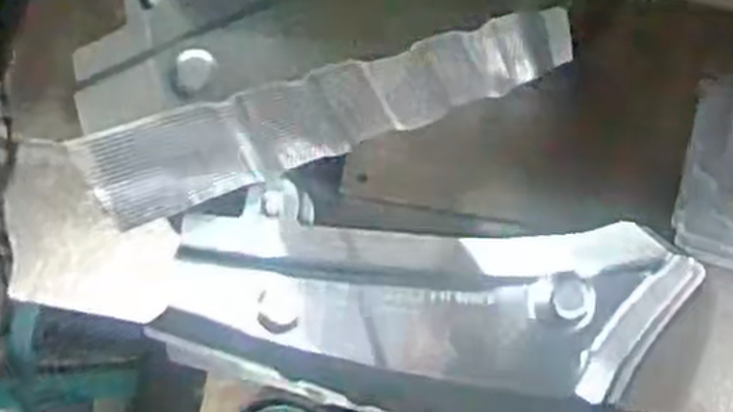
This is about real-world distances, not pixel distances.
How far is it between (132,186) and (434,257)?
18.5cm

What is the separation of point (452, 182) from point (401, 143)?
0.042 meters

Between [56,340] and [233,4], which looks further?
[56,340]

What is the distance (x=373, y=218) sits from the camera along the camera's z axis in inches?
24.27

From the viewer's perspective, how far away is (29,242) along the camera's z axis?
653 millimetres

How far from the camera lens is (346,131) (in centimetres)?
55.2

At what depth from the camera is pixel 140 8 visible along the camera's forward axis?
1.971ft

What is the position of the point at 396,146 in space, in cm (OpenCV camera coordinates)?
(1.9, -3.8, 60.9)

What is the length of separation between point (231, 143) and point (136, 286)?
0.144 m

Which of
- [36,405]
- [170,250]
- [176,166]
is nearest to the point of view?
[176,166]

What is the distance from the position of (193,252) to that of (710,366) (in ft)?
1.117

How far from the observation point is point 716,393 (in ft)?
1.946

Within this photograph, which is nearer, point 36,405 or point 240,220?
point 240,220

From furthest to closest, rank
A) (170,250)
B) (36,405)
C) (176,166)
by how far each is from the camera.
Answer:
(36,405) > (170,250) > (176,166)

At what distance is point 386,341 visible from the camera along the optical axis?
0.588 meters

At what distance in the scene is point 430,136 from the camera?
60.8 centimetres

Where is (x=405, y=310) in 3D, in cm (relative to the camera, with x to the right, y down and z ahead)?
(2.4, 6.5, 58.6)

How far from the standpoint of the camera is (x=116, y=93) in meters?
0.587

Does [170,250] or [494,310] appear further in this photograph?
[170,250]

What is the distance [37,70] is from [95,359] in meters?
0.721

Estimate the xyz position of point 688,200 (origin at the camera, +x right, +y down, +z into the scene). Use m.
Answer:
(0.193, -0.003, 0.559)

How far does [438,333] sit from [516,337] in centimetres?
4.8

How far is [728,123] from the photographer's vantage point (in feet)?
1.771
